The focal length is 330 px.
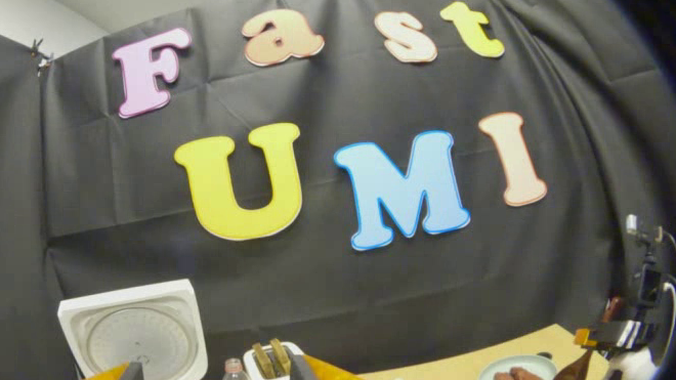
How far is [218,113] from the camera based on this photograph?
96.9 centimetres

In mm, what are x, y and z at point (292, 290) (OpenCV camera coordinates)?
(-121, 329, 907)

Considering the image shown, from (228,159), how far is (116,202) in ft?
1.36

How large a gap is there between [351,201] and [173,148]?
1.914 ft

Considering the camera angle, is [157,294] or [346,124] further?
[346,124]

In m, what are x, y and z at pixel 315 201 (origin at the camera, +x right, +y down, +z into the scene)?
(-0.063, 0.037, 0.945)

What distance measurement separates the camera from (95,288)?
0.82 meters

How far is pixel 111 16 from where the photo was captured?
2322mm

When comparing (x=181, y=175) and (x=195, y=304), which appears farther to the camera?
(x=181, y=175)

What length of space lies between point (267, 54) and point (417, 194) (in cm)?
69.3

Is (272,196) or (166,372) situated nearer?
(166,372)

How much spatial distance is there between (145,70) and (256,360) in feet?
3.77

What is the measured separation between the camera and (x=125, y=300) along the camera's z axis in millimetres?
452

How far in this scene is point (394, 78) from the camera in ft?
3.35

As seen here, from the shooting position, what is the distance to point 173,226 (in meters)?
0.89

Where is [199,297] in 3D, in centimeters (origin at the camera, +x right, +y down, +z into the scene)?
(-40.1, 37.0, 86.7)

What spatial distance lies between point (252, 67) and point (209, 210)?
1.851 feet

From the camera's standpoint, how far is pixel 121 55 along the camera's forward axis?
98.2 centimetres

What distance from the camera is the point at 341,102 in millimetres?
994

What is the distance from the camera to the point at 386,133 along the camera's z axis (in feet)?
3.25

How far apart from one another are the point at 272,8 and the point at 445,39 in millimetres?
647
